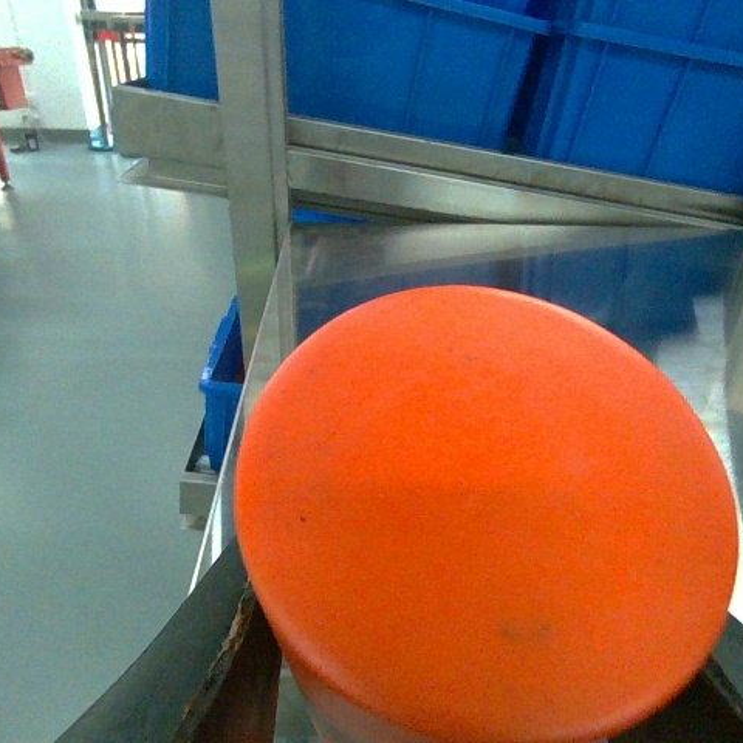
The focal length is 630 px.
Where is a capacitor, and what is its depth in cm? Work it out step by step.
Location: (489, 513)
Edge pixels: (236, 513), (734, 513)
Apparent size = 734 - 236 = 498 px
Real size ≈ 5.0 cm
Distance from the camera = focal length * real size / apparent size = 630 * 5.0 / 498 = 6.3 cm
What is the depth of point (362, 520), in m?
0.062
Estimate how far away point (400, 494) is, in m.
0.063
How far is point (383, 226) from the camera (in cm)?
69.3
